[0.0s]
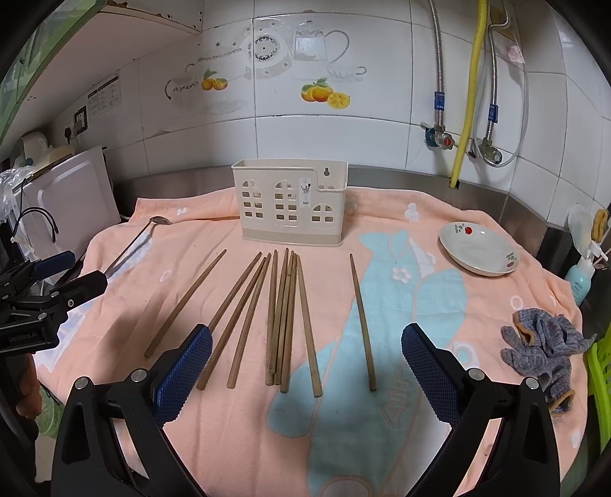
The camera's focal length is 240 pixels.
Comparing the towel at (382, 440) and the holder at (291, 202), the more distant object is the holder.
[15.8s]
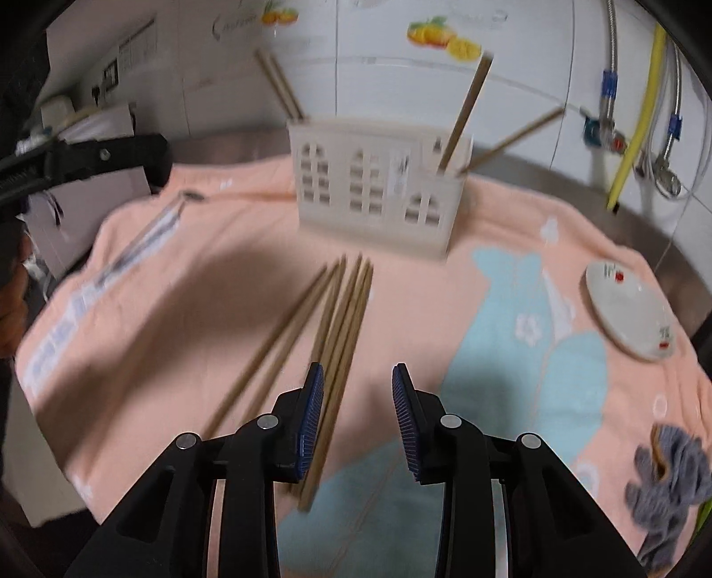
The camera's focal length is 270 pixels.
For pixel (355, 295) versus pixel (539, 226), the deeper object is pixel (539, 226).
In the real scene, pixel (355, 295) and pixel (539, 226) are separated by 30.0cm, point to point.
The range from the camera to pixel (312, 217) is 32.2cm.
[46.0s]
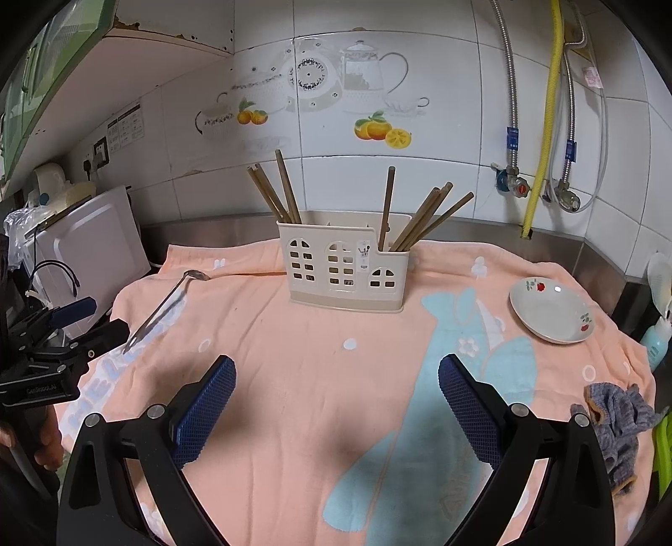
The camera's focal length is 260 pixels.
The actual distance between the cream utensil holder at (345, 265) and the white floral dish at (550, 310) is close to 39.2cm.
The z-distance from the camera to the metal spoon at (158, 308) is 40.7cm.
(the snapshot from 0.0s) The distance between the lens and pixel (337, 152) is 46.3cm.
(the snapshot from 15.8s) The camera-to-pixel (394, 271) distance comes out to 29.2cm.
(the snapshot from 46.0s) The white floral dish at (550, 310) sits 35.6cm from the camera.
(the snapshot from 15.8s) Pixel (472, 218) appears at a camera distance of 36.3cm.
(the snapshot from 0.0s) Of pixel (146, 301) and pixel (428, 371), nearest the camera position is pixel (428, 371).
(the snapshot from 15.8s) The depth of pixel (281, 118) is 36.4cm.
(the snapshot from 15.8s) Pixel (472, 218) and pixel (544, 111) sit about 20.6cm from each other.
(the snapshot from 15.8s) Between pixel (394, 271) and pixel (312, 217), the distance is 12.2cm.
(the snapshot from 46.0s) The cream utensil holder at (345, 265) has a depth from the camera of 37.3cm.
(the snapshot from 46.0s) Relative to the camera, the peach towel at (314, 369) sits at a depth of 32.0cm.
